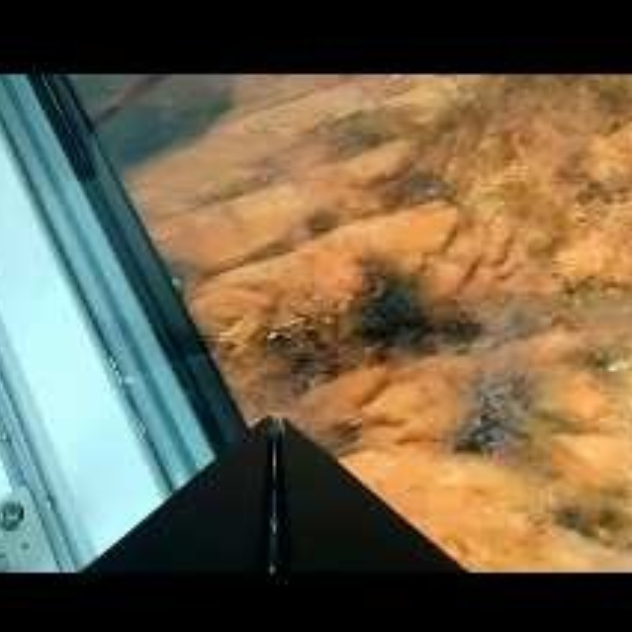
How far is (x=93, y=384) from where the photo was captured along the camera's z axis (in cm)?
52.4

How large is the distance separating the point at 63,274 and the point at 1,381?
104 mm

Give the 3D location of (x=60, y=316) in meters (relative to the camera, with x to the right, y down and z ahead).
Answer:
(-0.212, 0.000, 0.555)

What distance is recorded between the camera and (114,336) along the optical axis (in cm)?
53.3

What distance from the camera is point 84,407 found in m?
0.520

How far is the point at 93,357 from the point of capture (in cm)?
53.2

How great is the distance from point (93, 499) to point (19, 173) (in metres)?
0.312

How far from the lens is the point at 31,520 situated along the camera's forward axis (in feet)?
1.619

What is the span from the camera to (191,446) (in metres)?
0.479

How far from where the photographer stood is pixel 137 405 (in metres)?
0.507

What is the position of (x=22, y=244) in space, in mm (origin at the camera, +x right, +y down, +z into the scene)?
(-260, -63, 592)

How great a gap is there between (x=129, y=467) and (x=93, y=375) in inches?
3.25

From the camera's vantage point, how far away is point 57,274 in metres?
0.573

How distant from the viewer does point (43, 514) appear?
0.498 meters

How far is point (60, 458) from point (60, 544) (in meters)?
0.066

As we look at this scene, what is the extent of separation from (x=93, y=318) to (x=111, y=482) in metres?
0.135

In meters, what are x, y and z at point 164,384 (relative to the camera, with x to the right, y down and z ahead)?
(-0.113, 0.051, 0.500)

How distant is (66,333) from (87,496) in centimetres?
13.6
